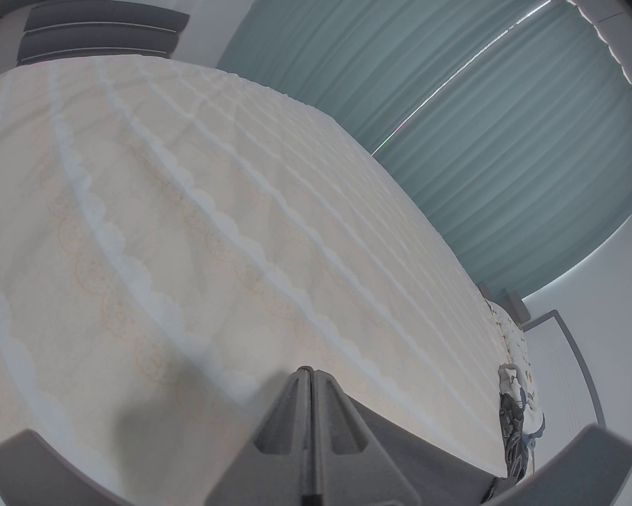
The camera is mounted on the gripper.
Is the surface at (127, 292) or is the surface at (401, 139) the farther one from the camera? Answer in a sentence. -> Measured from the camera, the farther of the surface at (127, 292) and the surface at (401, 139) is the surface at (401, 139).
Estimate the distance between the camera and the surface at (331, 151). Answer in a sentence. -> The surface at (331, 151) has a depth from the camera of 50 cm.
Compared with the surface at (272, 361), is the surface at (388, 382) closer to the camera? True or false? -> False.
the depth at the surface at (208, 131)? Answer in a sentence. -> The camera is separated from the surface at (208, 131) by 21 cm.
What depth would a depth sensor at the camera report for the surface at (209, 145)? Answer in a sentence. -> The distance between the camera and the surface at (209, 145) comes out to 19 cm.
